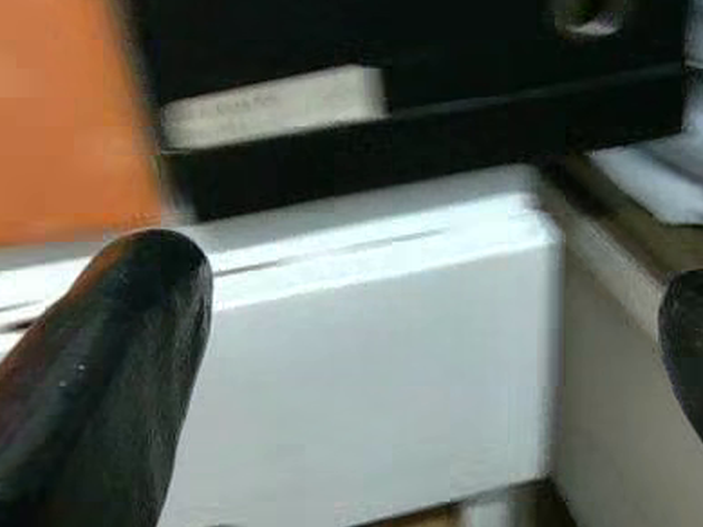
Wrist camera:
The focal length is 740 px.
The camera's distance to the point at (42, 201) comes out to 11.1 in.
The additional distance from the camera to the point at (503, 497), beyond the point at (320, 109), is 7.2 in.
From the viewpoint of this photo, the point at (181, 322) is 3.5 in away.
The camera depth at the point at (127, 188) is 11.0 in.
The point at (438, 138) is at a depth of 11.1 in.
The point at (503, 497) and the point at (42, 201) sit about 12.4 in from each other.
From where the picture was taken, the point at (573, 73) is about 10.7 in away.
